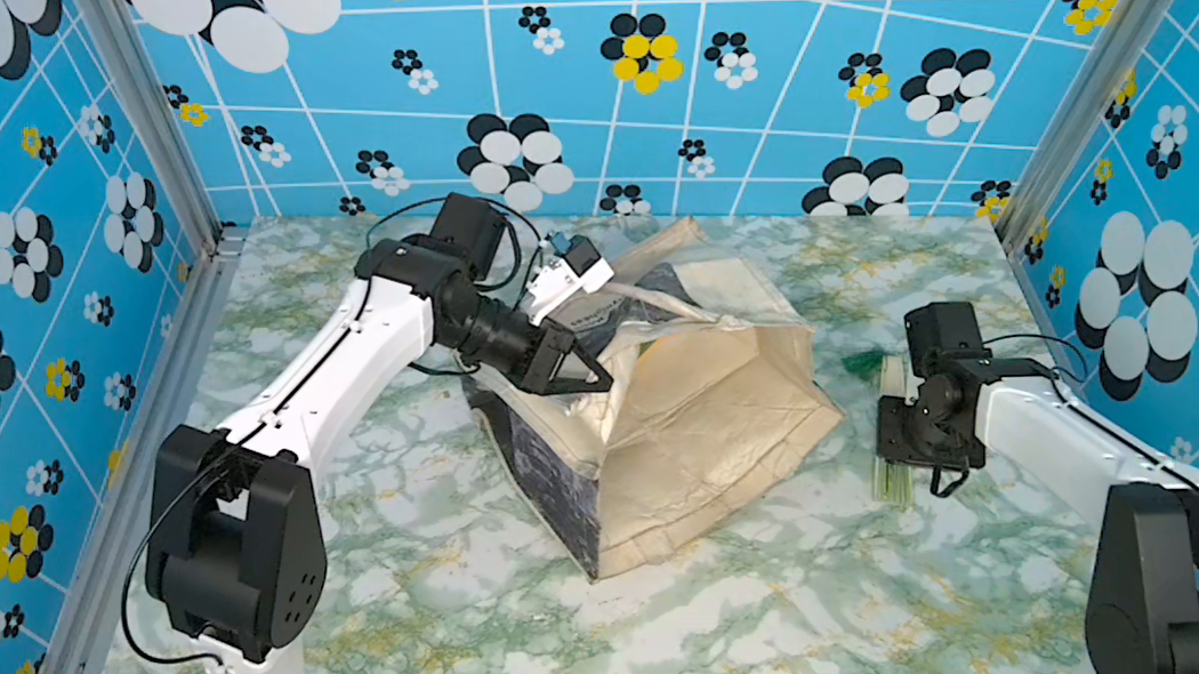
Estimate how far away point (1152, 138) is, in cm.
97.6
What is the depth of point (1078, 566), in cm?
90.8
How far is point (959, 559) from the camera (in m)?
0.913
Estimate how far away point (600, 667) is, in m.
0.849
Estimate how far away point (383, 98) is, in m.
1.098
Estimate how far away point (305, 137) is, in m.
1.143
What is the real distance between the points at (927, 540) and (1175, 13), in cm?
65.3
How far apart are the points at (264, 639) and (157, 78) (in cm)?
81.7
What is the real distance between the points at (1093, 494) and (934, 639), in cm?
39.6
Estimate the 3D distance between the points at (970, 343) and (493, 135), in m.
0.658
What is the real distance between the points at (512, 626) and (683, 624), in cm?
17.8
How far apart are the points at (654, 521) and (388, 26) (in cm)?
65.9
